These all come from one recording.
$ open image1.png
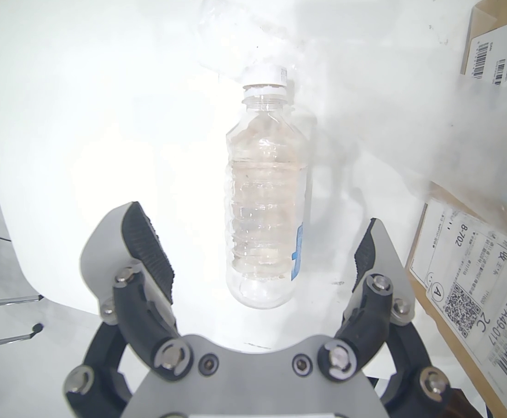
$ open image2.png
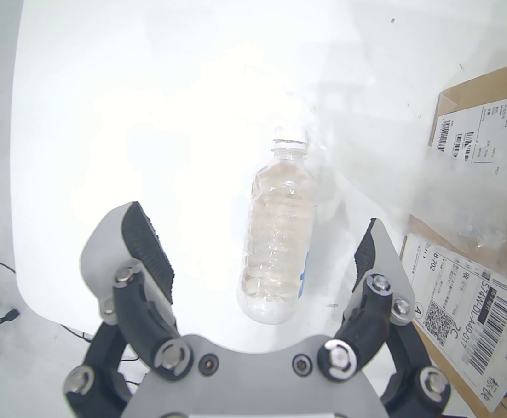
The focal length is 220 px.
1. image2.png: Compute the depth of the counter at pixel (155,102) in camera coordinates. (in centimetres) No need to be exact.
23 centimeters.
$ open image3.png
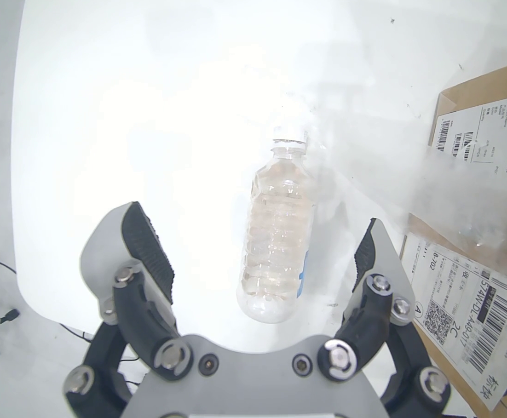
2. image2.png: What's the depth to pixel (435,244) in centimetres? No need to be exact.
19 centimeters.
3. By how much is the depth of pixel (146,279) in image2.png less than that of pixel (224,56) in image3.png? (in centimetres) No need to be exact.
13 centimeters.
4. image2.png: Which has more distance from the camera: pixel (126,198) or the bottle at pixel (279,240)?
Pixel (126,198).
